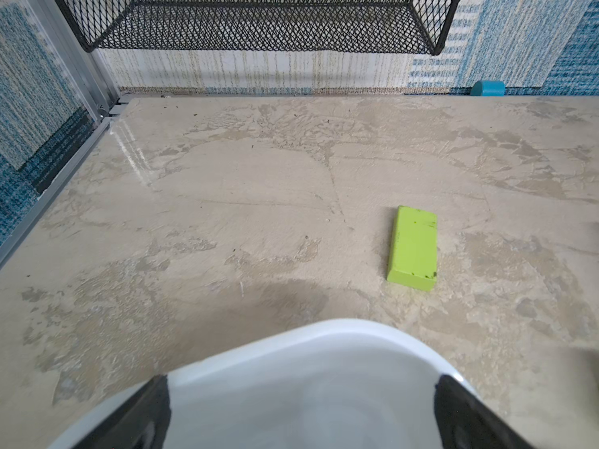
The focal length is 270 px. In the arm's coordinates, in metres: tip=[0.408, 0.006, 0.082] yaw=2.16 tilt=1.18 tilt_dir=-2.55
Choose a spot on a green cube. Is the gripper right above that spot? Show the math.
Green cube: at (414, 239)
Going straight down, the gripper lands at: (304, 415)
Error right in the picture: about 0.079 m
Error up in the picture: about 0.098 m
Picture right, in the arm's axes = (cos(yaw), sin(yaw)) = (cos(2.16), sin(2.16)) = (-0.556, 0.831)
Picture up, in the arm's axes = (-sin(yaw), cos(yaw)) = (-0.831, -0.556)
Move = error right * picture right + error up * picture up = 0.079 * (-0.556, 0.831) + 0.098 * (-0.831, -0.556) = (-0.125, 0.011) m
Target = tip + move = (0.408, 0.006) + (-0.125, 0.011) = (0.283, 0.017) m
Distance to move = sqrt((-0.125)^2 + 0.011^2) = 0.125 m
Lined up (within 0.02 m)? 0.125 >= 0.02, so no
